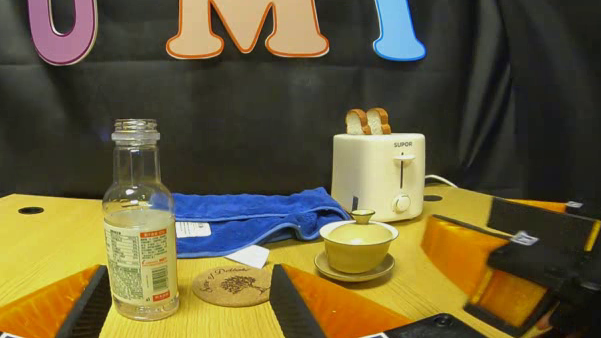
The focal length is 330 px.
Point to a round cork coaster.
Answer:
(233, 285)

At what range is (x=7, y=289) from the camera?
22.2 centimetres

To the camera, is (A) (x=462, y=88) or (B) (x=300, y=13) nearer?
(B) (x=300, y=13)

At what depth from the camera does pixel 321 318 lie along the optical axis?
0.324 ft

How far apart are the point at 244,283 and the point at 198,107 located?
1.362 feet

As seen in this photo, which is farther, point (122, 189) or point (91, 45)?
point (91, 45)

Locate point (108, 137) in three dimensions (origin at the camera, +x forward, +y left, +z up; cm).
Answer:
(57.6, 39.8, 7.0)

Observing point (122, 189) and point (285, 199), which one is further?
point (285, 199)

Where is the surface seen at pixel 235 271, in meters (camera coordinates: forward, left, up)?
(0.363, 0.070, -0.141)

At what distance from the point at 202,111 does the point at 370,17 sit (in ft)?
1.570

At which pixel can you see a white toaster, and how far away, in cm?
(379,174), 53.6 cm

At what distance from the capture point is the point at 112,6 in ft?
1.605

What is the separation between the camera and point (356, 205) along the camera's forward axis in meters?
0.563

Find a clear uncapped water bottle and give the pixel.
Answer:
(141,232)

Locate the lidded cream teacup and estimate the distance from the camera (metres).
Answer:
[357,244], 0.319 metres

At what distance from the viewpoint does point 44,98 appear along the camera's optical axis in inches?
19.88

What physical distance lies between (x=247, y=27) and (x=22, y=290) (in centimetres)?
63.7

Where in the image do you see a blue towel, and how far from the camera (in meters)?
(246,219), 0.484 meters

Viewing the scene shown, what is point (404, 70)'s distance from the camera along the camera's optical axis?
72.4 centimetres

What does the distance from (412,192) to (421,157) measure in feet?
0.218

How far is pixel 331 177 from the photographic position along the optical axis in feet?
2.368

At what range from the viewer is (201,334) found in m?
0.242
